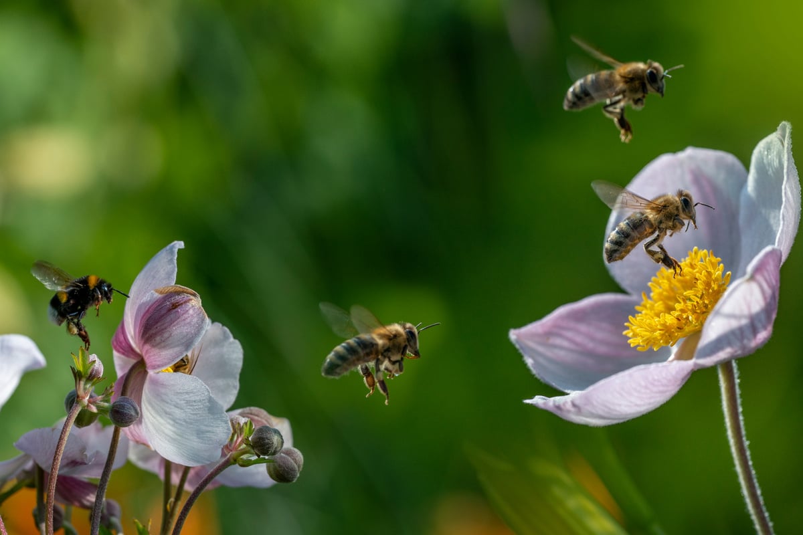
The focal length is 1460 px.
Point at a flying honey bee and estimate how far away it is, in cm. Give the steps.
Pixel: (646, 221)
Edge pixels: (602, 201), (695, 224)
Size in pixels = sqrt((695 - 602)^2 + (224 - 201)^2) = 96 px
Physical size ≈ 1.3 cm
Distance from the camera = focal length * physical size / size in pixels = 1460 * 1.3 / 96 = 19.8 cm
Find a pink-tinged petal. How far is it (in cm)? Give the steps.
Pixel: (621, 394)
Edge pixels: (526, 402), (690, 374)
Size in pixels = sqrt((690 - 526)^2 + (402 - 374)^2) = 166 px
Physical size ≈ 2.0 cm
Distance from the camera = focal length * physical size / size in pixels = 1460 * 2.0 / 166 = 17.6 cm
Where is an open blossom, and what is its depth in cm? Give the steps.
Pixel: (174, 366)
Edge pixels: (153, 257), (195, 465)
Size in pixels = sqrt((195 - 153)^2 + (465 - 257)^2) = 212 px
Physical size ≈ 2.4 cm
Distance from the camera = focal length * physical size / size in pixels = 1460 * 2.4 / 212 = 16.5 cm
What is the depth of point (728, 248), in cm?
21.5
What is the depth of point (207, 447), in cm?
16.4
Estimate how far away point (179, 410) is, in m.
0.17
